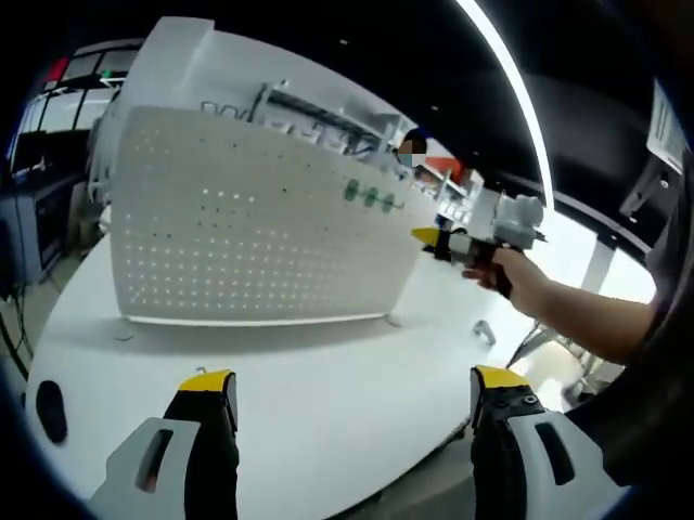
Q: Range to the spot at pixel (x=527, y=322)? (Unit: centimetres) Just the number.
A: 119.9
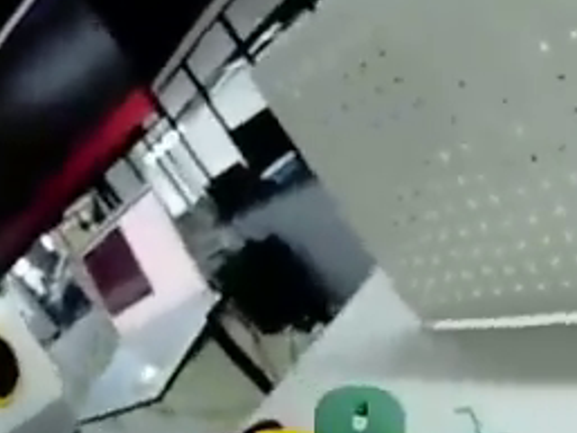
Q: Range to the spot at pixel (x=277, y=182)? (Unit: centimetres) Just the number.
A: 294.1
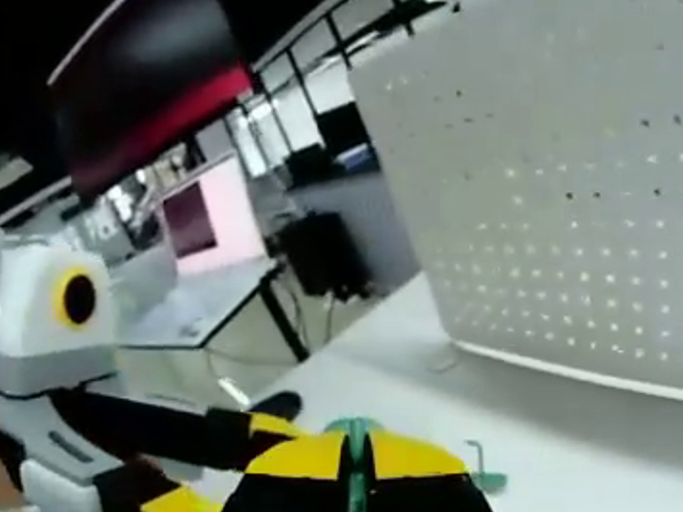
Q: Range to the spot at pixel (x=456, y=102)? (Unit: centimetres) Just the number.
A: 33.3
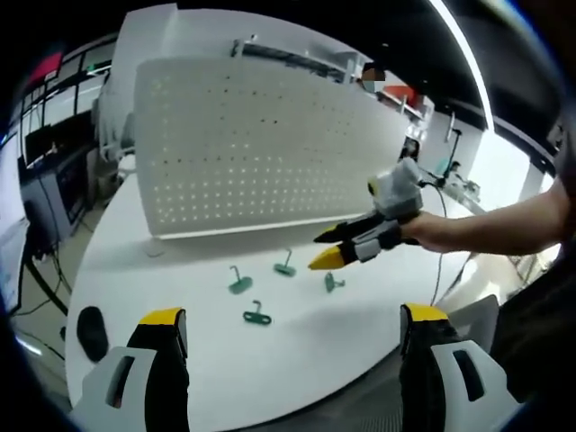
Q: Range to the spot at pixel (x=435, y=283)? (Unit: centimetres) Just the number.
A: 39.9
